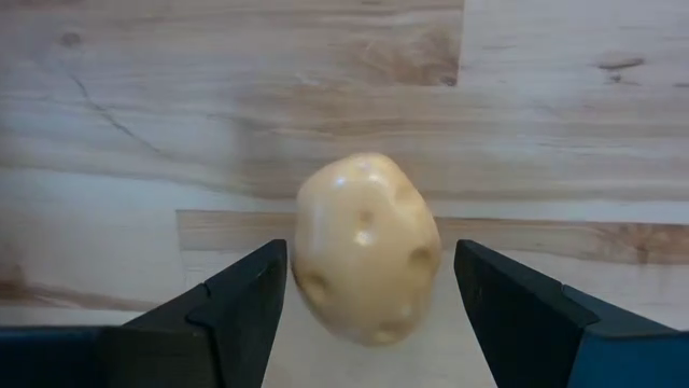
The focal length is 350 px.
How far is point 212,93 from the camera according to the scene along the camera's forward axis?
4.54 inches

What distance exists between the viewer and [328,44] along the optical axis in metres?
0.109

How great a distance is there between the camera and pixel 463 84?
0.110 metres

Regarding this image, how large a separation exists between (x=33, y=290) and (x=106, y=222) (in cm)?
4.7

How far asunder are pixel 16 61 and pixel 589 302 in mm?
179

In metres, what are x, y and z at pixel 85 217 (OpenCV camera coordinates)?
(-0.099, 0.008, 0.130)

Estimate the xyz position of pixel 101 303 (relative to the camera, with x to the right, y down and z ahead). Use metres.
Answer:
(-0.099, 0.043, 0.140)

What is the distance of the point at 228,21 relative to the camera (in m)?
0.109

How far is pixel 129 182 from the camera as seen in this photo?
12.5 cm

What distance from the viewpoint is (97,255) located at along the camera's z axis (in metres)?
0.134

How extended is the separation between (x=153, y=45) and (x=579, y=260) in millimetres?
163

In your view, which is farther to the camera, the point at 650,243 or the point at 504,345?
the point at 650,243

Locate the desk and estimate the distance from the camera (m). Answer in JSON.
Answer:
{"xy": [538, 108], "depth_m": 0.111}

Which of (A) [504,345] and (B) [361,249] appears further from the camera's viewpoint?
(B) [361,249]

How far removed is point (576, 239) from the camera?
0.121 m

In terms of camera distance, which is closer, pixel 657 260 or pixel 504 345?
pixel 504 345

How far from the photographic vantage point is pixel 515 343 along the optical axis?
77 mm

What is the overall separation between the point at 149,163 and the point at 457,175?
108 mm
